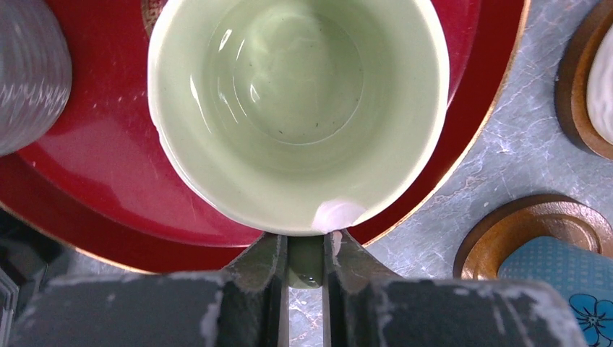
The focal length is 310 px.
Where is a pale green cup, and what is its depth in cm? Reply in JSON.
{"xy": [298, 84], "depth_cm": 14.1}
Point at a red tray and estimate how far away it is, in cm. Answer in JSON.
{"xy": [116, 205], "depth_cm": 19.4}
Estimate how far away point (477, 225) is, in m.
0.214
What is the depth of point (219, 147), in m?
0.110
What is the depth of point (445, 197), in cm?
20.7
